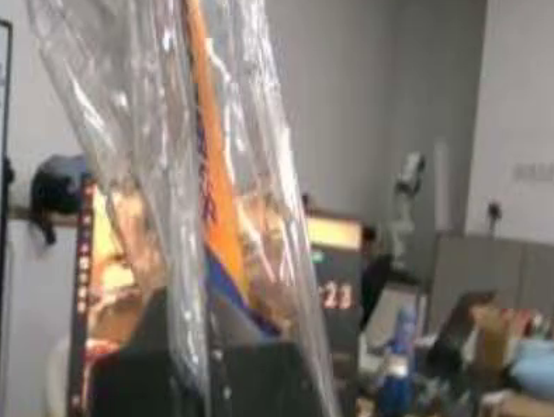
Point (449, 26) is at a depth of 5.87 metres.
The offset in depth of point (526, 271) relative to point (283, 259) is 4.73 metres.
Relative to the camera, point (530, 133) sits at a depth of 5.25 metres.
Seen from the camera, of point (437, 405) and point (165, 371) the further one is point (437, 405).
Point (516, 414) lies at roughly 2.31 metres from the camera.
